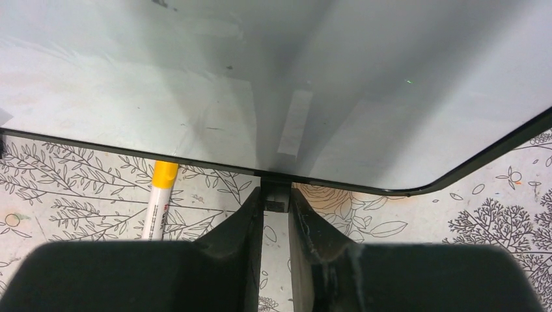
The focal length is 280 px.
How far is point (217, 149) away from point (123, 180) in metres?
0.08

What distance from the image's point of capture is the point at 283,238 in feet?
0.52

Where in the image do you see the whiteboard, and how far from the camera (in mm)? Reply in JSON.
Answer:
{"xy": [326, 97], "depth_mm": 72}

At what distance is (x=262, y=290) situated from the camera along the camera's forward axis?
0.540ft

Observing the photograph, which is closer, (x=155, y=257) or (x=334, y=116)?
(x=155, y=257)

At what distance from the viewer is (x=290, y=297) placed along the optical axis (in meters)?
0.17

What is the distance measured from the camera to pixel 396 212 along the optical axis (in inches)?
6.07

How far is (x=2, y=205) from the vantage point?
160 millimetres

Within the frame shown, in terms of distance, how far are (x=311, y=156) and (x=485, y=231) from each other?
122 millimetres

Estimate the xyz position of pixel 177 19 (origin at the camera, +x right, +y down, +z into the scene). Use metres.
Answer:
(-0.021, -0.029, 0.057)

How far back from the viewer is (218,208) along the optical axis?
0.16 m

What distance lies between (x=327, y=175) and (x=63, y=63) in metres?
0.09

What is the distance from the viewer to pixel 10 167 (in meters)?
0.16

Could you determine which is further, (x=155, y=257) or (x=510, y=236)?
(x=510, y=236)

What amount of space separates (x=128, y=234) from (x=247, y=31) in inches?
5.85

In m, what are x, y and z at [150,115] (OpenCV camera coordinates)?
(-0.043, -0.015, 0.094)

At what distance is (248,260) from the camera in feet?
0.22

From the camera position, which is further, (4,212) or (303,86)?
(4,212)
